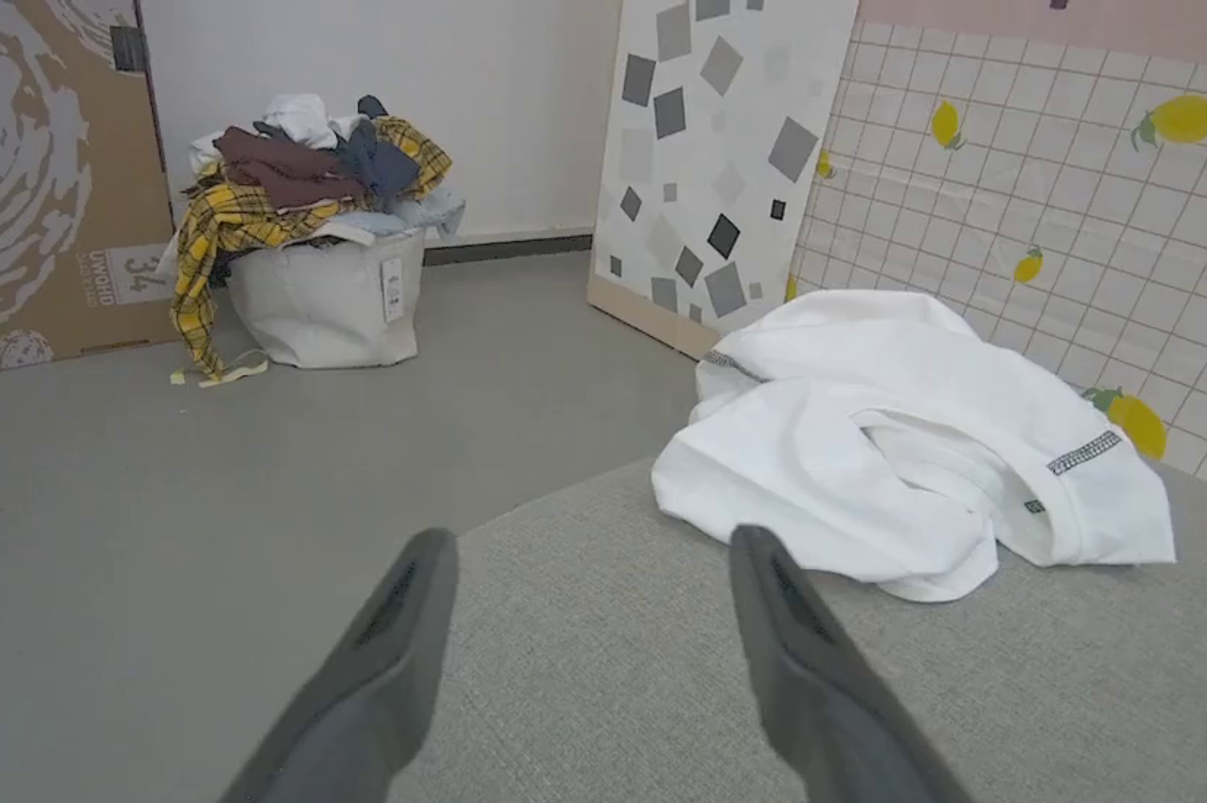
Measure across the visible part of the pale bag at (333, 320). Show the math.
True size ≈ 22.1 cm
Edges: (324, 247), (339, 366)
Size in the image = √((339 − 324)² + (366 − 247)²) = 120 px
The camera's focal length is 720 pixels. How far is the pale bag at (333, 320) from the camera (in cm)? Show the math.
Distance from the camera = focal length × true size ÷ size in the image = 720 × 22.1 ÷ 120 = 132.6 cm
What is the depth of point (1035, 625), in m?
0.318
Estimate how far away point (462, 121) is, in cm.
171.8
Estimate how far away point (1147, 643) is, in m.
0.310
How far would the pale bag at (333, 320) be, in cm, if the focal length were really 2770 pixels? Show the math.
Distance from the camera = focal length × true size ÷ size in the image = 2770 × 22.1 ÷ 120 = 510.1 cm
